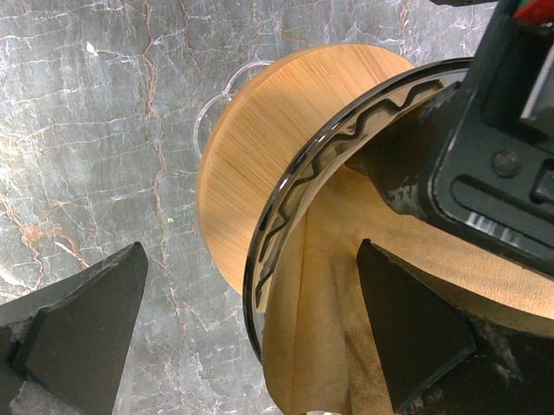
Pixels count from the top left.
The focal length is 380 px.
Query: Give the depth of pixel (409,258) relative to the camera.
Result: 0.147 metres
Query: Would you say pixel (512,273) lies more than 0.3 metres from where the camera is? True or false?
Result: False
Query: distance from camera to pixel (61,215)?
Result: 0.204 metres
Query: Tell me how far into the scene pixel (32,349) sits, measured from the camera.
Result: 0.071 metres
